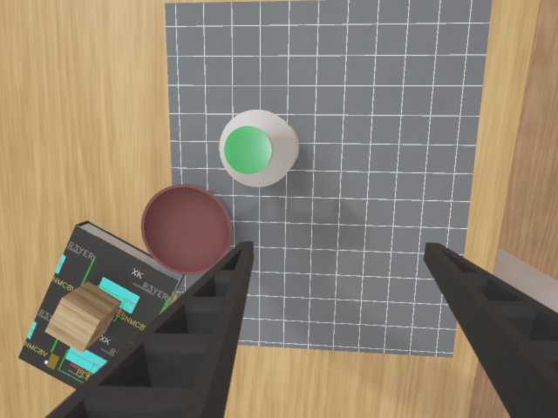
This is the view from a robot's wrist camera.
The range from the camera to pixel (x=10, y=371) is 43.4 centimetres.
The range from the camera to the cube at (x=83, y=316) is 34.1 centimetres.
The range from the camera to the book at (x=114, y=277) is 37.6 centimetres.
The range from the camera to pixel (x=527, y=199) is 94.4 centimetres.
